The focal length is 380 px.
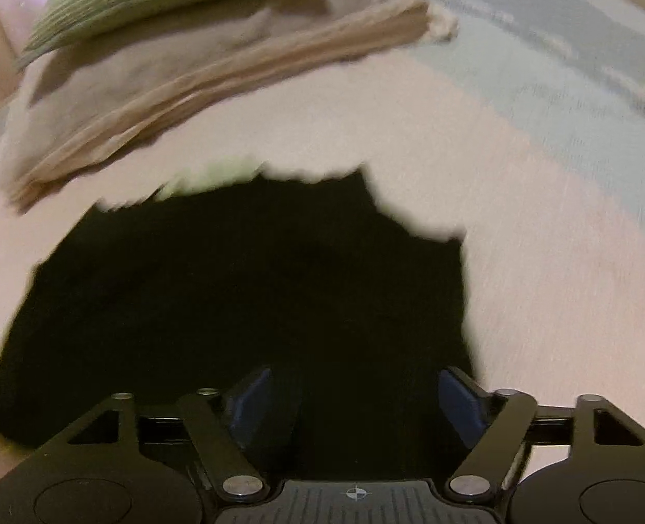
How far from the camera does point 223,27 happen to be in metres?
0.462

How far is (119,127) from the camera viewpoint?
45.7cm

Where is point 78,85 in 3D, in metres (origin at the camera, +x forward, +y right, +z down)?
(0.427, -0.353, -0.255)

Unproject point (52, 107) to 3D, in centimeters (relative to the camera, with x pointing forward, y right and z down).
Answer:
(42.4, -39.6, -22.7)

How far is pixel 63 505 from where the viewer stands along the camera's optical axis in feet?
0.141

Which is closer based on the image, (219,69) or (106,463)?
(106,463)

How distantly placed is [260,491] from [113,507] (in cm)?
2.5

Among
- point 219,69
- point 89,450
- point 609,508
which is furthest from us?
point 219,69

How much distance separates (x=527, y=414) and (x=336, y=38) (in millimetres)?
567

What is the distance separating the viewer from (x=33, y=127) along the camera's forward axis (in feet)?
1.388

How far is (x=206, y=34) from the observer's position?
0.459 meters

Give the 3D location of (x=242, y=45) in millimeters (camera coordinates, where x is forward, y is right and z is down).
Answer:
(474, -117, -306)

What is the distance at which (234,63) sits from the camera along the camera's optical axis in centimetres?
47.8

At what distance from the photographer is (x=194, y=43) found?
45.7 cm

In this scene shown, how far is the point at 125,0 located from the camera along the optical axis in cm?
37.4

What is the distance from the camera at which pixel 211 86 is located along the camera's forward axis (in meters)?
0.489

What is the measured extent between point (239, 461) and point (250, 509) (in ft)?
0.047

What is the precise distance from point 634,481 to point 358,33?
23.84 inches

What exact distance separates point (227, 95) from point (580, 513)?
1.881 feet

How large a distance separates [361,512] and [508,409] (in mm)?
48

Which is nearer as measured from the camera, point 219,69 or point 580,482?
point 580,482

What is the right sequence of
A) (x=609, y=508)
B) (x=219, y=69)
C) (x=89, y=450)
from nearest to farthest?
1. (x=609, y=508)
2. (x=89, y=450)
3. (x=219, y=69)
